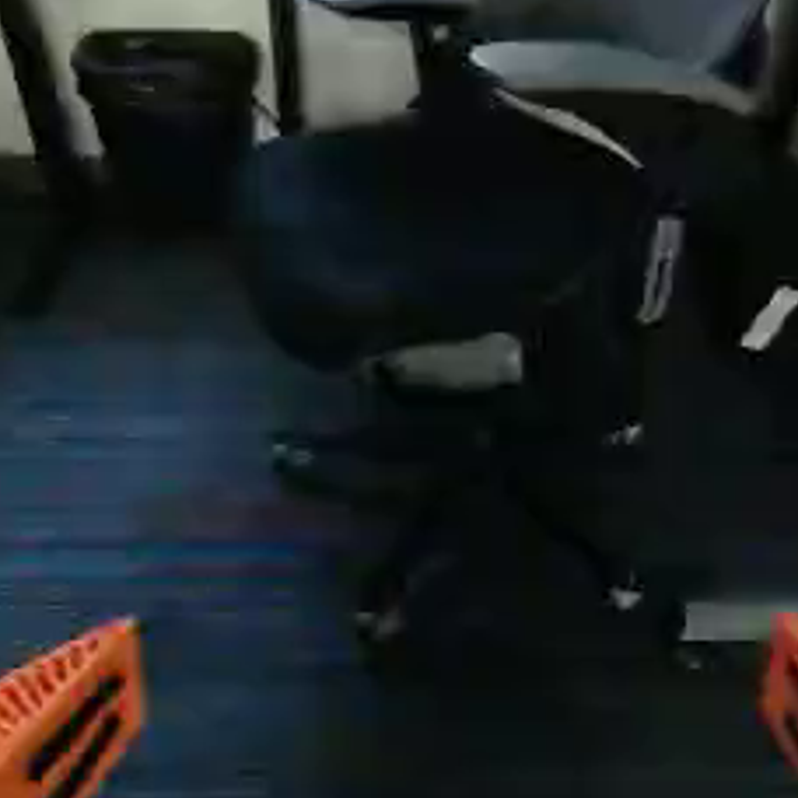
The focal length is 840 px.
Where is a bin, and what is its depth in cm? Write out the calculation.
Position in the image: (169, 106)
Edges: (164, 29), (164, 229)
Size in the image = 229 - 29 = 200 px
True size: about 42.2 cm
Depth = focal length * true size / size in the image = 840 * 42.2 / 200 = 177.2 cm
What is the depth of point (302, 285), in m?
0.906
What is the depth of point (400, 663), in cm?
115.1
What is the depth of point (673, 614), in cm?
116.3
